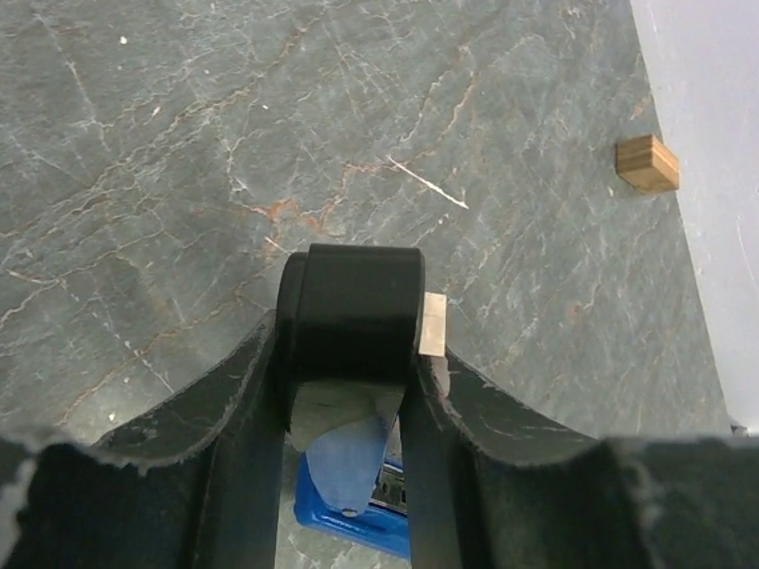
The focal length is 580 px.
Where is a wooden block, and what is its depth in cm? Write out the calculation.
Location: (646, 159)
Edges: (618, 171), (677, 158)
Span in the image = sqrt((677 - 618)^2 + (171 - 158)^2) = 60 px
Real span ≈ 5.3 cm
Depth = focal length * real span / span in the image = 580 * 5.3 / 60 = 51.2 cm
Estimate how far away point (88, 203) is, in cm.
19.6
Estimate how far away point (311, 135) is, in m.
0.266
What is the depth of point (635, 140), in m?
0.480
